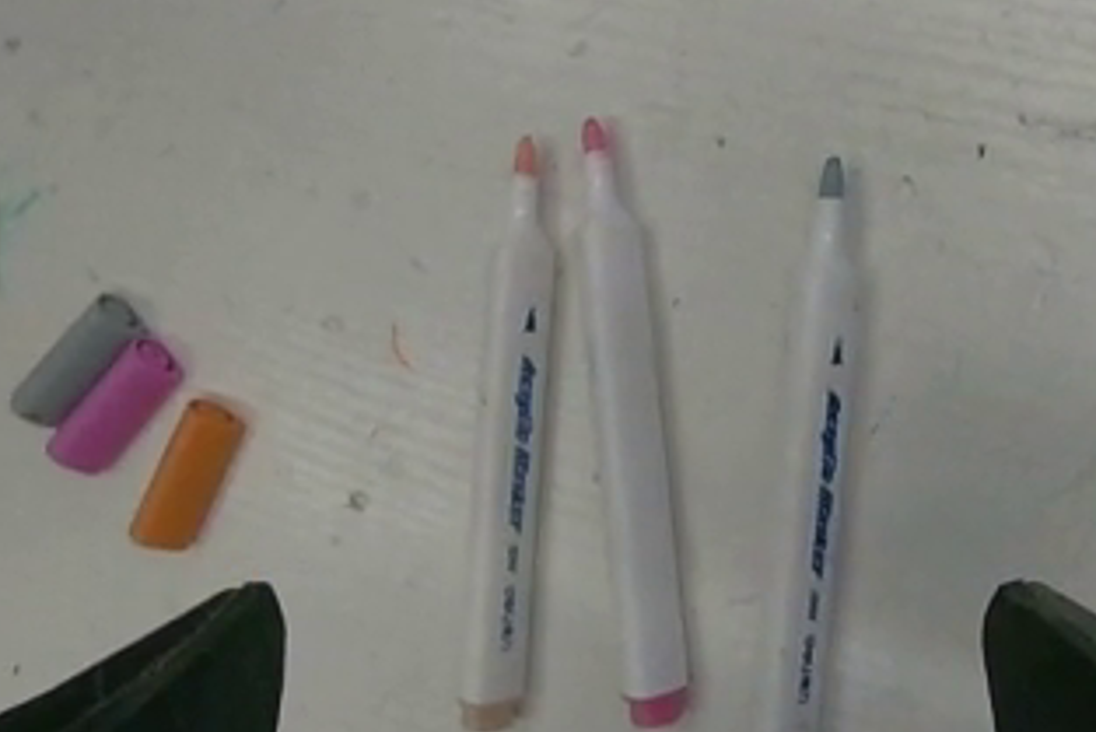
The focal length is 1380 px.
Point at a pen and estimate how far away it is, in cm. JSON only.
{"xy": [821, 351], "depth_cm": 24.7}
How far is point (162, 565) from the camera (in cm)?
29.0
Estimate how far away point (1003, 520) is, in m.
0.241
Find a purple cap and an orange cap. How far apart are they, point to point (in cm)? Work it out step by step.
Purple cap: pixel (131, 394), depth ~ 28.2 cm
Orange cap: pixel (201, 453), depth ~ 27.6 cm
Offset in the image plane ~ 2.0 cm
Depth offset = 28.2 - 27.6 = 0.6 cm
Distance = sqrt(offset in the image plane**2 + depth offset**2) = sqrt(2.0**2 + 0.6**2) = 2.1 cm
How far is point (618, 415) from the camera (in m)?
0.252
